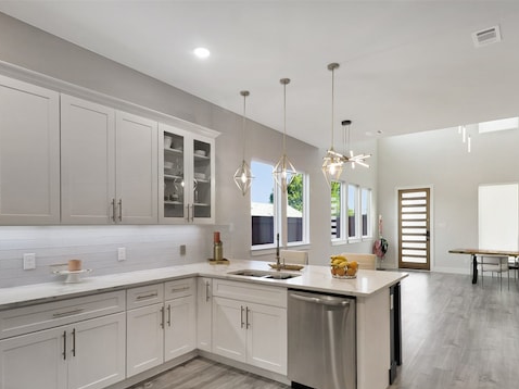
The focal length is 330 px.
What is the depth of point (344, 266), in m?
2.82
